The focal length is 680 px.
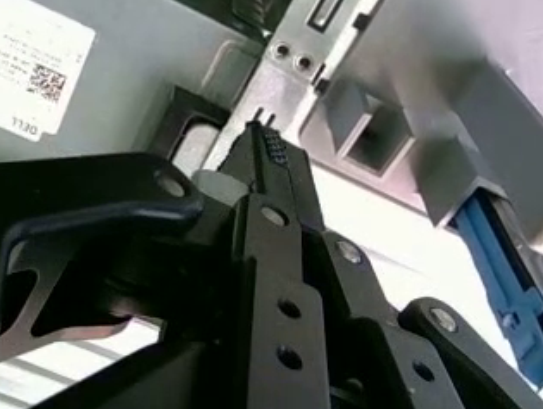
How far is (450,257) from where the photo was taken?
43.7 cm

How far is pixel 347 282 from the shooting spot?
0.376 ft

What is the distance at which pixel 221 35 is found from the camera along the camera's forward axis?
19.7 cm

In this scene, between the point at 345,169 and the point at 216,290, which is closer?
the point at 216,290

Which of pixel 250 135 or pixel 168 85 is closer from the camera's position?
pixel 250 135

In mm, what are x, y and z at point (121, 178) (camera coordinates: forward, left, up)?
(108, 24, 4)

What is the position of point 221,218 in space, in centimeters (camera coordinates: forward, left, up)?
(12.1, 0.9, -0.2)

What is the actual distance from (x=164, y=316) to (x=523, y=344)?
207 mm

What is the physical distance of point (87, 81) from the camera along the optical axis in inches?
7.98

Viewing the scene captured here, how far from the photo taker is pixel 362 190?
1.344 feet

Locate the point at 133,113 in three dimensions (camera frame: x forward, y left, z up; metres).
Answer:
(0.208, 0.043, 0.028)

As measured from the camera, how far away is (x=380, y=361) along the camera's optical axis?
9.5 centimetres

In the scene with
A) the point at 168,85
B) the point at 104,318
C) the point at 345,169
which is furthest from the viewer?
the point at 345,169

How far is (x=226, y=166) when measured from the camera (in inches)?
6.16

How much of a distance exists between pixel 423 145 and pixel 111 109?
0.225 metres

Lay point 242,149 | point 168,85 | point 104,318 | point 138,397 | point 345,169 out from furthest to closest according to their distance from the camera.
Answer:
point 345,169 > point 168,85 > point 242,149 > point 104,318 > point 138,397

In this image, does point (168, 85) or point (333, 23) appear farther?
point (168, 85)

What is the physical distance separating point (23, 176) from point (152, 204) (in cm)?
2.0

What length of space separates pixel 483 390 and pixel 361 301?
23 mm

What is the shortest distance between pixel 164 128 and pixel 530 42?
0.770ft

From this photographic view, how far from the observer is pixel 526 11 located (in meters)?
0.351

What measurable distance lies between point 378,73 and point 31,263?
0.980 ft

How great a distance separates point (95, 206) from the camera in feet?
0.321
